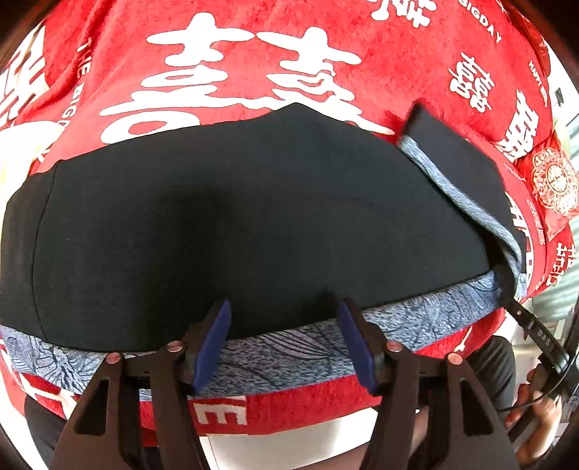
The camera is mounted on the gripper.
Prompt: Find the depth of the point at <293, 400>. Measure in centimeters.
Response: It's roughly 13.4 centimeters from the lens.

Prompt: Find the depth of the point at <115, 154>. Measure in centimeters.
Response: It's roughly 13.5 centimeters from the lens.

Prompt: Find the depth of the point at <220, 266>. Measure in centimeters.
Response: It's roughly 12.7 centimeters from the lens.

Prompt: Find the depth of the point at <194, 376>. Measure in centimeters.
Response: It's roughly 6.2 centimeters from the lens.

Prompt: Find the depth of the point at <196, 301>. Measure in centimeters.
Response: It's roughly 11.9 centimeters from the lens.

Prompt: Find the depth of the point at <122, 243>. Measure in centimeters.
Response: It's roughly 11.8 centimeters from the lens.

